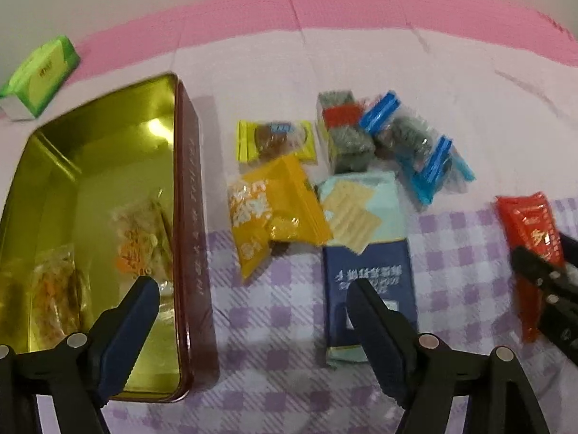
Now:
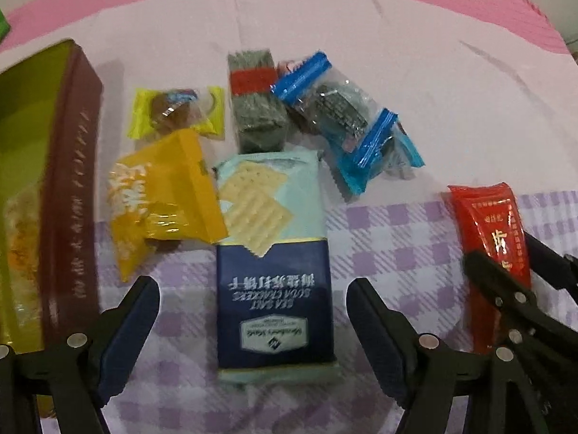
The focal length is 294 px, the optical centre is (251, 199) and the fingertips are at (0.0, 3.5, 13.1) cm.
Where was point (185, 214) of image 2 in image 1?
[298, 221]
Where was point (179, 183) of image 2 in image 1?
[291, 196]
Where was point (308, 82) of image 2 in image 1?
[385, 116]
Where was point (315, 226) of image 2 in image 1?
[398, 229]
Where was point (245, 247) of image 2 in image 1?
[347, 247]
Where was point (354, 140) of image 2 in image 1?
[422, 161]
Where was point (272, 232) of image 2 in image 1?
[366, 235]
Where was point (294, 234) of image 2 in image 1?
[383, 236]
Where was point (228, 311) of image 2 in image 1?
[335, 299]
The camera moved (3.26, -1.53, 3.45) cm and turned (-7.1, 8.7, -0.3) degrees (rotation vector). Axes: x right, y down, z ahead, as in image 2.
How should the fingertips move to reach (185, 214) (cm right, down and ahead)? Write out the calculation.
Same point in image 1: (298, 221)
Lens distortion: small
Without the rotation = (298, 221) rotated by (7.1, -8.7, 0.3) degrees = (253, 185)
Shift in x = 253 - 185 = 68 px
Pixels from centre = 253 - 251 = 2 px
Depth = (focal length * move right - pixels from centre * move ahead) / shift = (294 * 3.26 - 2 * 3.45) / 68 = (958.44 - 6.9) / 68 = 951.54 / 68 = 14.0 cm
Right of the camera = (x - centre x) * depth / focal length = (185 - 251) * 14.0 / 294 = -3.1 cm
Down from the camera = (y - centre y) * depth / focal length = (214 - 199) * 14.0 / 294 = 0.7 cm
From the fingertips = (right, down, depth) - fingertips = (-3.1, 0.7, 14.0) - (0.0, 3.5, 13.1) = (-3.1, -2.8, 0.9) cm
Between the fingers? no
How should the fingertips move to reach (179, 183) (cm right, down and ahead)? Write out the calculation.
Same point in image 1: (291, 196)
Lens distortion: small
Without the rotation = (291, 196) rotated by (7.1, -8.7, 0.3) degrees = (246, 160)
Shift in x = 246 - 179 = 67 px
Pixels from centre = 246 - 251 = -5 px
Depth = (focal length * move right - pixels from centre * move ahead) / shift = (294 * 3.26 - (-5) * 3.45) / 67 = (958.44 - (-17.25)) / 67 = 975.69 / 67 = 14.6 cm
Right of the camera = (x - centre x) * depth / focal length = (179 - 251) * 14.6 / 294 = -3.6 cm
Down from the camera = (y - centre y) * depth / focal length = (183 - 199) * 14.6 / 294 = -0.8 cm
From the fingertips = (right, down, depth) - fingertips = (-3.6, -0.8, 14.6) - (0.0, 3.5, 13.1) = (-3.6, -4.3, 1.5) cm
Between the fingers? no
